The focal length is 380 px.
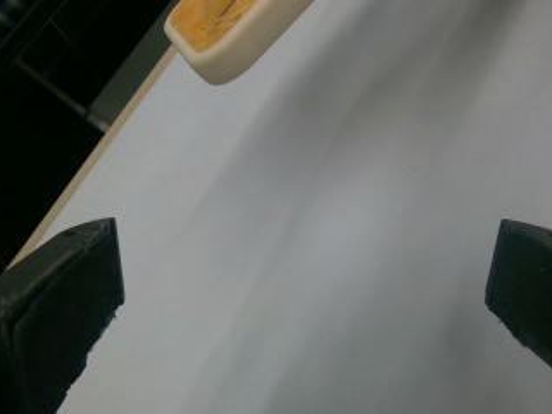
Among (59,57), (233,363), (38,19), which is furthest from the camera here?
(59,57)

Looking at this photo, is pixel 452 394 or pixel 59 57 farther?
pixel 59 57

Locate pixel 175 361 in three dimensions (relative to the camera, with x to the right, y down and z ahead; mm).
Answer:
(-54, 82, 197)

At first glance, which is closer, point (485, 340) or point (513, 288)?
point (513, 288)

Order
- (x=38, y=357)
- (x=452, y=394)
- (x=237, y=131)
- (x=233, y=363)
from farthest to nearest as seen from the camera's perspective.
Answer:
1. (x=237, y=131)
2. (x=233, y=363)
3. (x=452, y=394)
4. (x=38, y=357)

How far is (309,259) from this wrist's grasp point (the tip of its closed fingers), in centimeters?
7.2

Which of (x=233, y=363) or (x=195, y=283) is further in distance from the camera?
(x=195, y=283)

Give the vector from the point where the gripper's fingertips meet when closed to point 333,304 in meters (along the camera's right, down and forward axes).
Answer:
(0.017, 0.035, 0.050)

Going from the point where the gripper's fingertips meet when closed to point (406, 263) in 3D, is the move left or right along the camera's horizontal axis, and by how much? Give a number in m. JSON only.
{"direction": "right", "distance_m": 0.046}

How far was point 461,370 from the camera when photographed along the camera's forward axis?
126 mm

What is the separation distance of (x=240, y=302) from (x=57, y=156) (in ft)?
4.892

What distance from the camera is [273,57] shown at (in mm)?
298

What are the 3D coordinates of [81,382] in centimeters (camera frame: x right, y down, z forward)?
(-12.1, 10.9, 23.0)

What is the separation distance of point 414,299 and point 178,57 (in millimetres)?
371

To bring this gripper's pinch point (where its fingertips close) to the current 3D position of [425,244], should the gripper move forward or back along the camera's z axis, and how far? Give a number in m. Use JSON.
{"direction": "forward", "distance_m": 0.041}

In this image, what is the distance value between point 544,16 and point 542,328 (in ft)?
0.569

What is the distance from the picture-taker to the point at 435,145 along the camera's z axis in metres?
0.176

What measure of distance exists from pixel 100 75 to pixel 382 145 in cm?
198.0

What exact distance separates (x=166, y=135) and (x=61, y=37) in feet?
5.765

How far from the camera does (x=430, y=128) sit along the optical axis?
18.2 cm

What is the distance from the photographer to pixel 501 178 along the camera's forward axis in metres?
0.151

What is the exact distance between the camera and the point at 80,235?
0.080 metres

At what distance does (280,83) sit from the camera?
10.73 inches

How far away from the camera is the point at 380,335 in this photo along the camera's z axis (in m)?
0.147

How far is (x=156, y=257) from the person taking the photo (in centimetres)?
25.1

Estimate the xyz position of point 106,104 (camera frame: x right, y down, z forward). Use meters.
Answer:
(-0.742, -0.448, 1.618)

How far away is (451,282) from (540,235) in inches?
2.94
